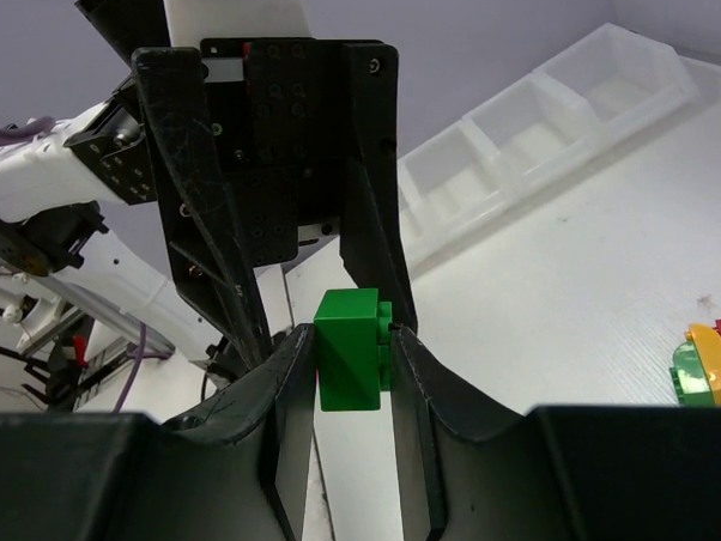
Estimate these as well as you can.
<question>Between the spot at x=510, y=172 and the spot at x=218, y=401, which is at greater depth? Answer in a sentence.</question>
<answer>Out of the spot at x=510, y=172 and the spot at x=218, y=401, the one further from the camera is the spot at x=510, y=172.</answer>
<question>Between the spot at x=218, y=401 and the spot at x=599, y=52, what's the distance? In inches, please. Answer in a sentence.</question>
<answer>The distance from the spot at x=218, y=401 to the spot at x=599, y=52 is 30.7 inches.</answer>
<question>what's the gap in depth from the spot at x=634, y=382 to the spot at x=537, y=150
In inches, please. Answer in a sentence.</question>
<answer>Along the optical axis, the spot at x=537, y=150 is offset behind the spot at x=634, y=382 by 10.7 inches.</answer>
